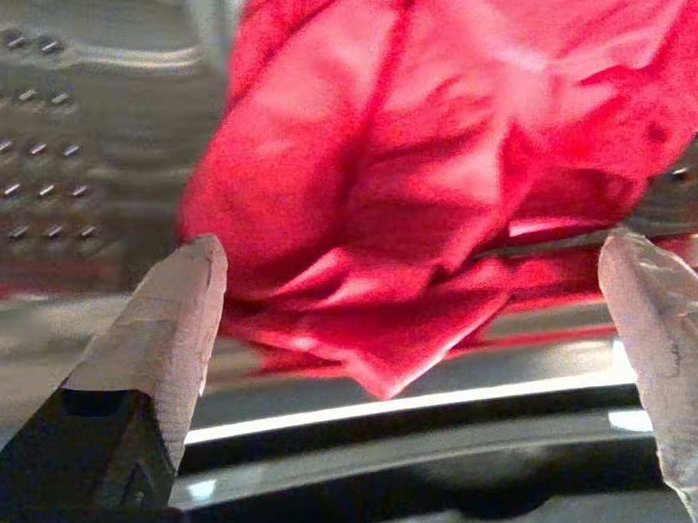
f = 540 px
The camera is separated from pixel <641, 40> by 17.1 cm.
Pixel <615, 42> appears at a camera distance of 17.2 cm.
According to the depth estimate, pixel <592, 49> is 17.5 cm from the camera.
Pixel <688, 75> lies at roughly 17.6 cm from the camera.
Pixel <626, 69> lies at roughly 17.8 cm from the camera.
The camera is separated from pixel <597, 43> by 17.4 cm.
